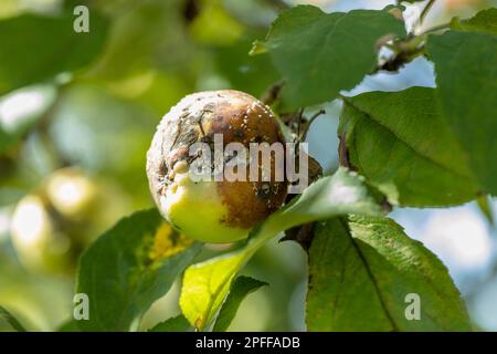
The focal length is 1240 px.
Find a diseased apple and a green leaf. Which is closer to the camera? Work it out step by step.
Diseased apple: pixel (215, 194), depth ≈ 46.8 cm
Green leaf: pixel (293, 215), depth ≈ 42.4 cm
Comparison: 42.4 < 46.8
Answer: green leaf
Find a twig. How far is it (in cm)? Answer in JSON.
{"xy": [309, 123], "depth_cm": 50.7}
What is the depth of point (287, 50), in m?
0.435
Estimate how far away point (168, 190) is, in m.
0.475
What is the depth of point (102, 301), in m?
0.568
